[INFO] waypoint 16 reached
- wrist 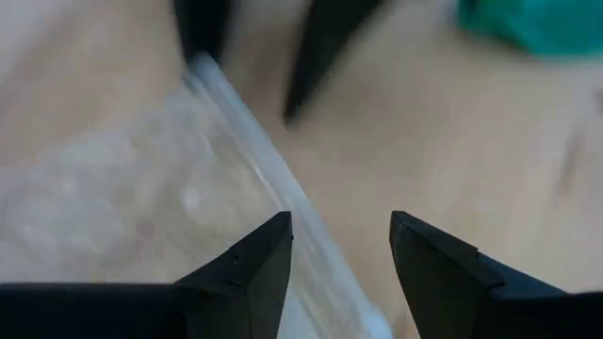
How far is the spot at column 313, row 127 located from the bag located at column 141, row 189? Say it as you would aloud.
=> four inches
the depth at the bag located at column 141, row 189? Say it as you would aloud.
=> six inches
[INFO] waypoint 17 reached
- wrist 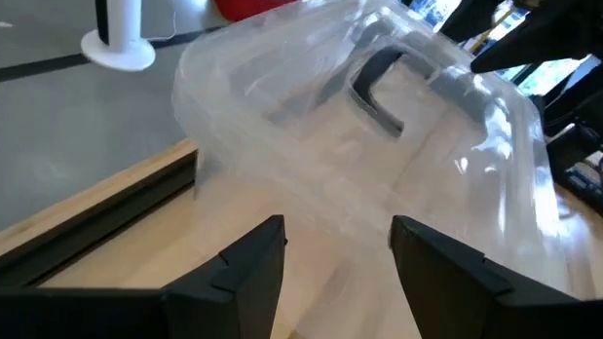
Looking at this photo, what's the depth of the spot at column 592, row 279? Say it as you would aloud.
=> seventeen inches
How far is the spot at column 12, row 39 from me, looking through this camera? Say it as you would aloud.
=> forty-five inches
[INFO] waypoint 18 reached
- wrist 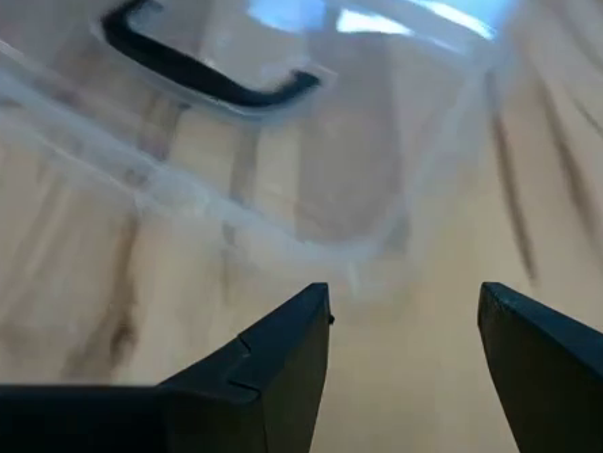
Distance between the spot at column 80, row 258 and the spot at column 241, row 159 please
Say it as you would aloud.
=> three inches
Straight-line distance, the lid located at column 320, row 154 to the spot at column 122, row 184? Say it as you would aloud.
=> three inches
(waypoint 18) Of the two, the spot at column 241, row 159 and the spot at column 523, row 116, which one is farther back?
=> the spot at column 523, row 116
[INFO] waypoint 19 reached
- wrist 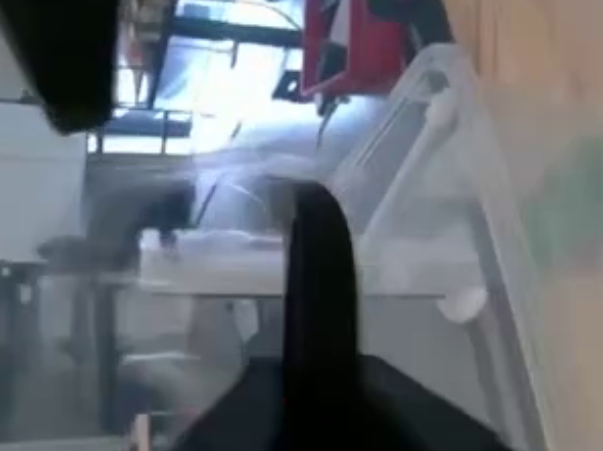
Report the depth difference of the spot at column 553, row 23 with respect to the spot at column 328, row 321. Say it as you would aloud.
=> sixteen inches
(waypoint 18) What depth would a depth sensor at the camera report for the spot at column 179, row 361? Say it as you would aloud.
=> five inches
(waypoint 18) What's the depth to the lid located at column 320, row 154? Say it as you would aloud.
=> eight inches
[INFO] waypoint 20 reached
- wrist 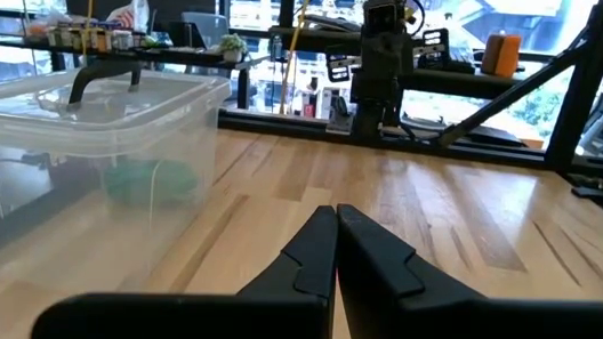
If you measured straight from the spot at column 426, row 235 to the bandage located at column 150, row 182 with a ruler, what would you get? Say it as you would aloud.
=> twelve inches
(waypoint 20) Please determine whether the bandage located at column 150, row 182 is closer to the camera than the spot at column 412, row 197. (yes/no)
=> yes
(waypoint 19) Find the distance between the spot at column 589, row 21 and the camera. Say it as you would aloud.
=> nineteen inches
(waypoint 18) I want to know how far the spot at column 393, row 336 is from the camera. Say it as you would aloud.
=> six inches
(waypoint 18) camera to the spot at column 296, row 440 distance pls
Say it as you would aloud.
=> three inches
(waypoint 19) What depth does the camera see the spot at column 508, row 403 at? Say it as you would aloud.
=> twenty inches
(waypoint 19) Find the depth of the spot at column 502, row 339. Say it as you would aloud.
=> twenty-one inches
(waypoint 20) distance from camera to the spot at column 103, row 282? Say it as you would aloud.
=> thirteen inches
